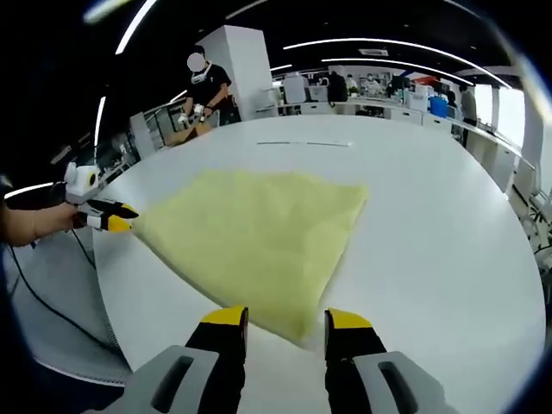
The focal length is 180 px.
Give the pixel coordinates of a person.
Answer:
(207, 82)

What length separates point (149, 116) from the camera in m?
3.688

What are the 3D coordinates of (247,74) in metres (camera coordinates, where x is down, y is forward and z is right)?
(-2.480, 2.268, -0.608)

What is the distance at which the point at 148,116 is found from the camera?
12.005 feet

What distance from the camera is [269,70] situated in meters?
2.574

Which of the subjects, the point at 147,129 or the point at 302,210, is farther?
the point at 147,129

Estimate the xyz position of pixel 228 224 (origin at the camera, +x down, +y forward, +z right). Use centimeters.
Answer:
(0.2, 22.6, -7.1)

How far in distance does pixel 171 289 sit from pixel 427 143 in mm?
692

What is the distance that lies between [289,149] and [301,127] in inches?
11.12

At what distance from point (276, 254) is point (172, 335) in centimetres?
13.2

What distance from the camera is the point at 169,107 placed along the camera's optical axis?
375.5 cm

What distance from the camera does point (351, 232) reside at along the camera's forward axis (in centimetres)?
17.8

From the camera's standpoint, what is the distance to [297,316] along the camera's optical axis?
0.414ft

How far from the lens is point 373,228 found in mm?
176

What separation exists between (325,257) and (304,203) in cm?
8.9

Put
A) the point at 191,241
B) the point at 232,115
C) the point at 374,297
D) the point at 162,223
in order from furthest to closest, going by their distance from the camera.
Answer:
1. the point at 232,115
2. the point at 162,223
3. the point at 191,241
4. the point at 374,297

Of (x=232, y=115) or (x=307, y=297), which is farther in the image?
(x=232, y=115)

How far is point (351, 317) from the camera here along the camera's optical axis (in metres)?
0.086
